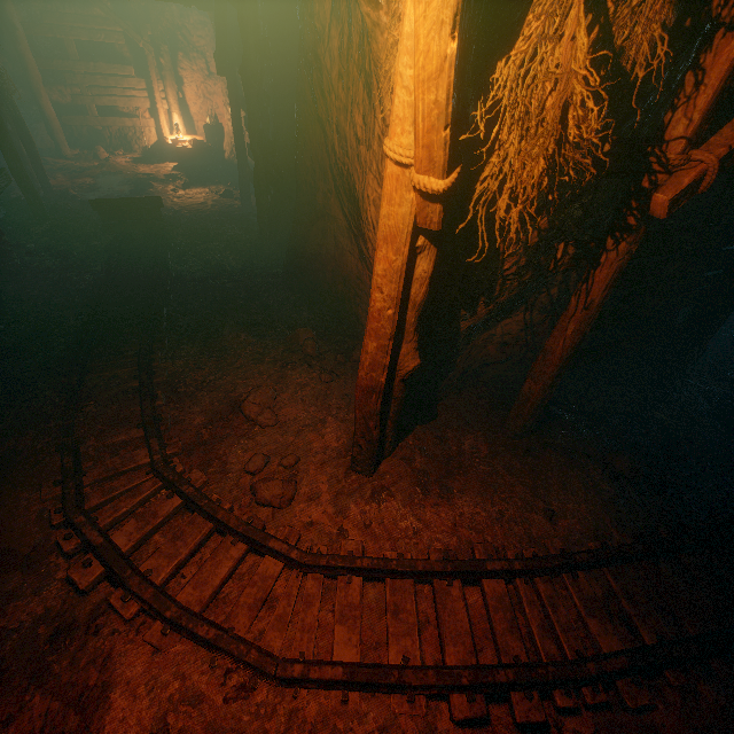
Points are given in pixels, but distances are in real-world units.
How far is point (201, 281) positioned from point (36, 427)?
138 inches

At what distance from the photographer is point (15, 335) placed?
4.96 metres

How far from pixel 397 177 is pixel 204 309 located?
4.78 m

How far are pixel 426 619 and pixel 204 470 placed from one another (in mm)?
2465

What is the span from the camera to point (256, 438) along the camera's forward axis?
4035mm

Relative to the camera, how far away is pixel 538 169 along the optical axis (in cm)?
176

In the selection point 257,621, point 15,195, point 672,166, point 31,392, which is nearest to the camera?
point 672,166

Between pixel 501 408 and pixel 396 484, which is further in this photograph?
pixel 501 408

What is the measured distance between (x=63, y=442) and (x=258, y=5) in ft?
20.1

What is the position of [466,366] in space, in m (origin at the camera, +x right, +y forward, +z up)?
(1.30, 4.82, 0.01)

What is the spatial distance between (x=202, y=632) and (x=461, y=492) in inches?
99.4

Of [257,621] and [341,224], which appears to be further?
[341,224]

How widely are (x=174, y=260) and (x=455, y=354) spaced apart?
5.64 m

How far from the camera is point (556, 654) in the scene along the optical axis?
2746 mm

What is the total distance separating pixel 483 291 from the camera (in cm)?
348

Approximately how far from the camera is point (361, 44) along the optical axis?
127 inches

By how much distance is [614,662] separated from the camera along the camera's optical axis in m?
2.66

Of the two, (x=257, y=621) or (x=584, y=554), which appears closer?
(x=257, y=621)

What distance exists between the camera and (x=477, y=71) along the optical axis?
1980 mm

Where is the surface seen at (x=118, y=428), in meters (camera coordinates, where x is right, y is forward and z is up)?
(-2.65, 3.91, -0.65)

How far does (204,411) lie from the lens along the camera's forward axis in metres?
4.26

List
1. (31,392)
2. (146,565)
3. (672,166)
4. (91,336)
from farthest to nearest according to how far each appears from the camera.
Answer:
(91,336) > (31,392) > (146,565) > (672,166)

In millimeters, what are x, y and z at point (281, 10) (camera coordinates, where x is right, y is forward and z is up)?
(-1235, 5305, 5147)
